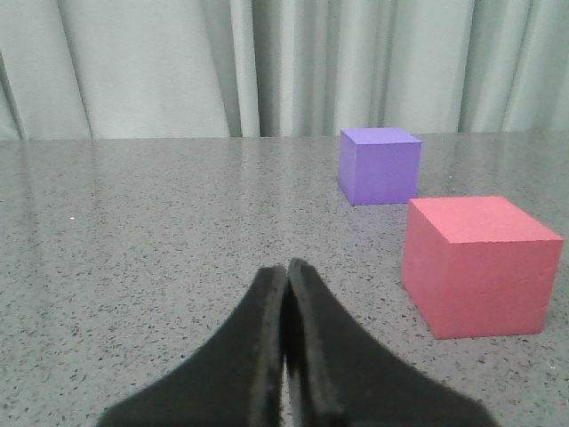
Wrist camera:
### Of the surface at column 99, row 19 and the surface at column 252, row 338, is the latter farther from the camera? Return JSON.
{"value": false}

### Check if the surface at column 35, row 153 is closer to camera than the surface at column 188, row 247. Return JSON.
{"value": false}

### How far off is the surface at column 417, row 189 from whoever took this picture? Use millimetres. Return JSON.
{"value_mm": 448}

